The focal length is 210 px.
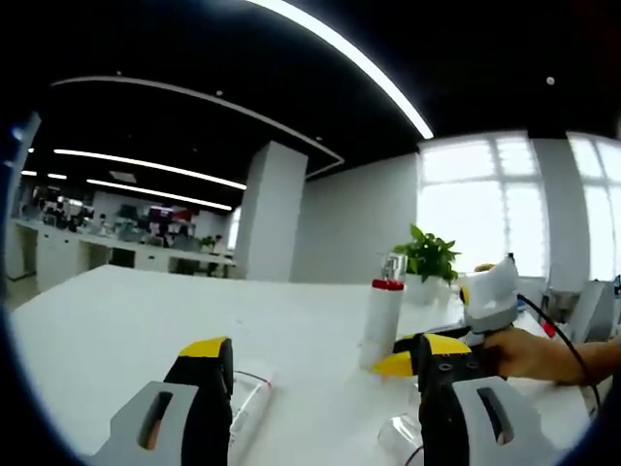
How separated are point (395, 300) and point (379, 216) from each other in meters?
2.716

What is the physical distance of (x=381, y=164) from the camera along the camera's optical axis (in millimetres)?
2886

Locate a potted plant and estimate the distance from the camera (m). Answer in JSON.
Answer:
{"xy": [427, 257], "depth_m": 0.868}

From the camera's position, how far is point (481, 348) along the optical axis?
15.7cm

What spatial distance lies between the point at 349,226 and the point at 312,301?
259.1 centimetres

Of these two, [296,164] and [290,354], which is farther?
[296,164]

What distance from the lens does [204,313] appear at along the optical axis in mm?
373

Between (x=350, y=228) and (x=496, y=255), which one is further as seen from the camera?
(x=350, y=228)

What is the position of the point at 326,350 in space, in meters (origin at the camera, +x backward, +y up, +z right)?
(-0.305, -0.172, 0.009)

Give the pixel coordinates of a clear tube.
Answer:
(248,394)

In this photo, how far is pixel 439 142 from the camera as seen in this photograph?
87.34 inches

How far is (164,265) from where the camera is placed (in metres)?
1.668

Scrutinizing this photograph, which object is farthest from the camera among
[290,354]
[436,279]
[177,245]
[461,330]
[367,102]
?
[177,245]

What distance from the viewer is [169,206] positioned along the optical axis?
3934mm

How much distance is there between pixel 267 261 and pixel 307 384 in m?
2.699

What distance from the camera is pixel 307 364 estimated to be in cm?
25.0

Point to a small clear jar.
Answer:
[403, 437]

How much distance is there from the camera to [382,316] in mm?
235

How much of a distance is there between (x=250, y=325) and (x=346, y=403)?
0.862 ft

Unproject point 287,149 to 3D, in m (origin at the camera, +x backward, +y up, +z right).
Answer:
(-2.966, 1.520, -0.521)
